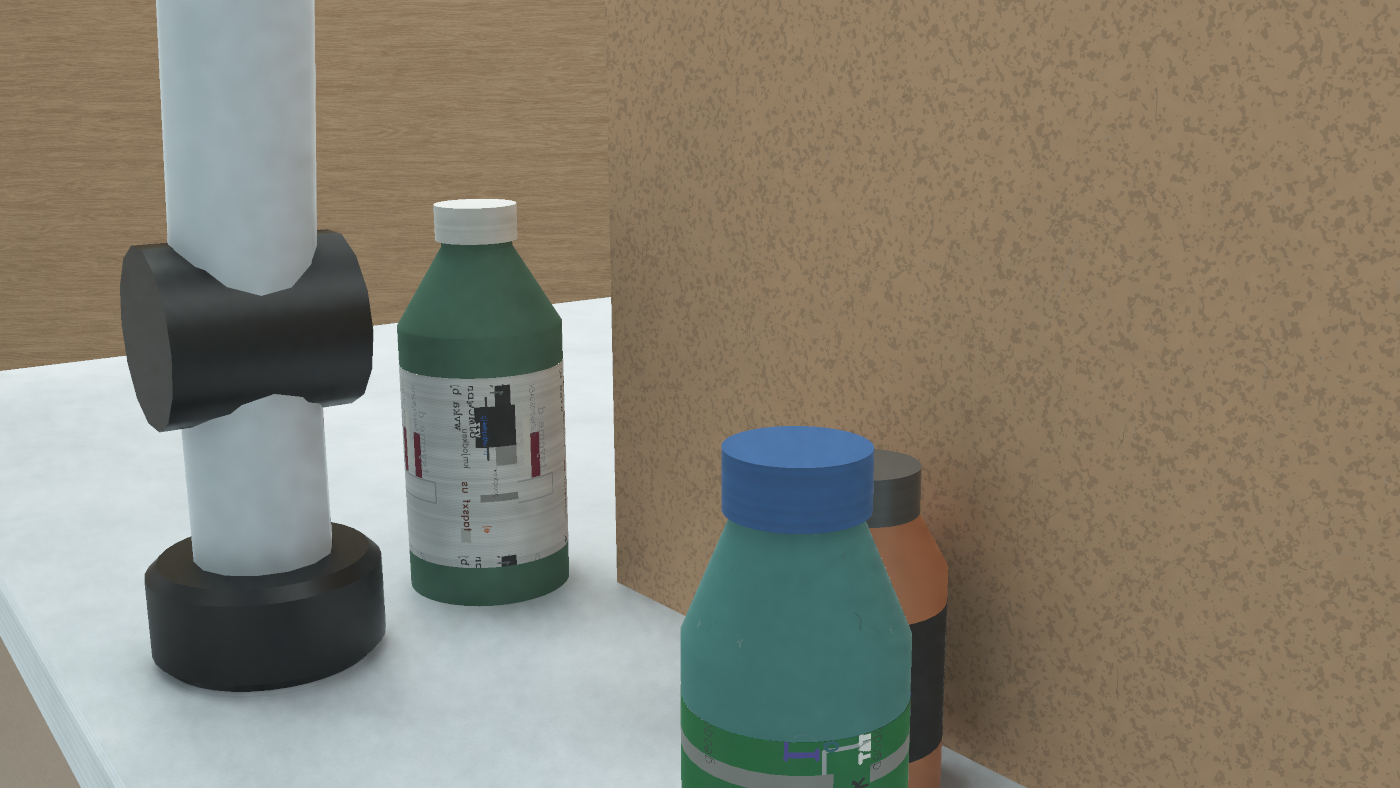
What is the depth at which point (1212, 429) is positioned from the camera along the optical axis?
35.1cm

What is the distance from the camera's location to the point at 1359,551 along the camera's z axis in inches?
12.83

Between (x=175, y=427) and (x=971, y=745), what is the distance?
264 mm

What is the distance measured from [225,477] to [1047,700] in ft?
0.86

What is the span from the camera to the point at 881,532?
389 mm

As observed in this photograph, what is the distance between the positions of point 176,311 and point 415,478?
0.418 feet

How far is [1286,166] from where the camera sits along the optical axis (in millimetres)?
325

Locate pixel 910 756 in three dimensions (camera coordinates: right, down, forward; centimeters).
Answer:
(5.7, 9.7, 39.9)

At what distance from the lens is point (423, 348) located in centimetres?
53.0

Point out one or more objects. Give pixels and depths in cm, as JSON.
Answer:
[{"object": "bottle", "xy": [795, 626], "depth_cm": 28.0}]

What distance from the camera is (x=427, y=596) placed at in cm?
55.6

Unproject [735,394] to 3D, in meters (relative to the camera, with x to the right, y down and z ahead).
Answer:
(0.012, 0.000, 0.494)

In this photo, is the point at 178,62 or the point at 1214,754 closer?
the point at 1214,754

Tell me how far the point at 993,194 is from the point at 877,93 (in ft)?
0.17

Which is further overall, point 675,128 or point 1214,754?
point 675,128

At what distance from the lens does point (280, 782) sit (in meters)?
0.42

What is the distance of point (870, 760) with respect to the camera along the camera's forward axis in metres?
0.29

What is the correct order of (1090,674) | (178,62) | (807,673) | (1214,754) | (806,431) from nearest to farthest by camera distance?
(807,673), (806,431), (1214,754), (1090,674), (178,62)
